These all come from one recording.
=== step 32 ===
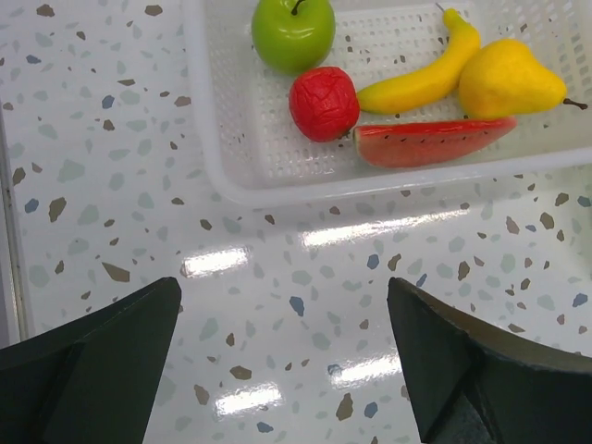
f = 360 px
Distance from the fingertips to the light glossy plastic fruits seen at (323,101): 21.8 cm.
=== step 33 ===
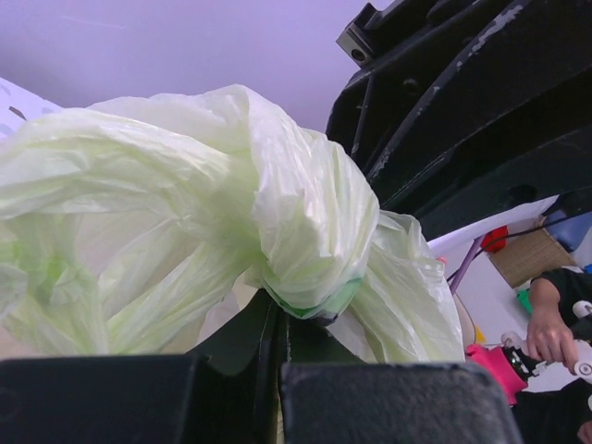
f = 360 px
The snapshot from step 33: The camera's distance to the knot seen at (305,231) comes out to 8.9 cm.
